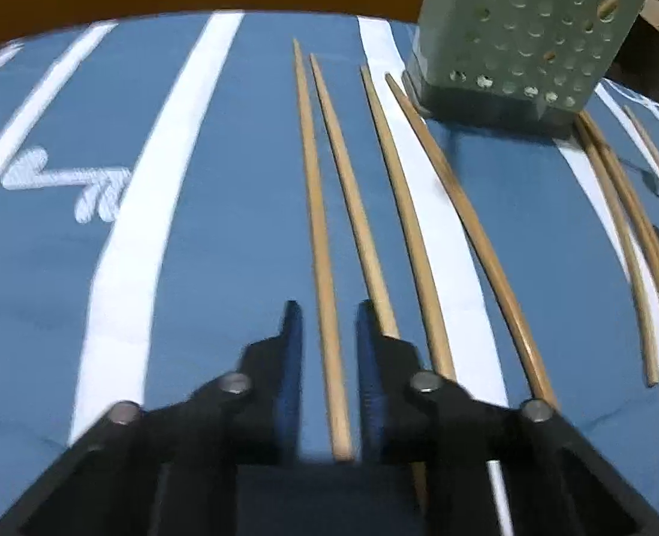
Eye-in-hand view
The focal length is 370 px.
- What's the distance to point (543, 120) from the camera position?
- around 20.7 cm
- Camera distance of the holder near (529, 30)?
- around 14.9 cm
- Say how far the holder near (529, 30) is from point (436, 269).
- around 14.4 cm
